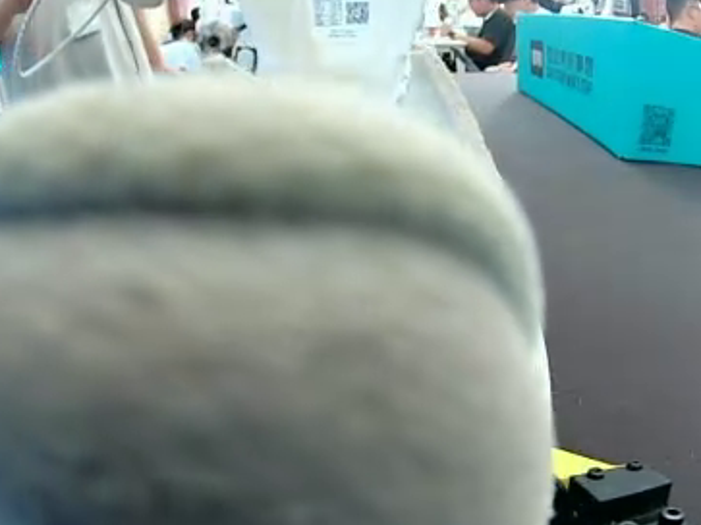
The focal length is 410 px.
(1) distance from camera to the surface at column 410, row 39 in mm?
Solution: 129 millimeters
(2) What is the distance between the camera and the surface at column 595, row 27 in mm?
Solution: 317 millimeters
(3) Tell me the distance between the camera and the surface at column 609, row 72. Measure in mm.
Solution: 316 millimeters
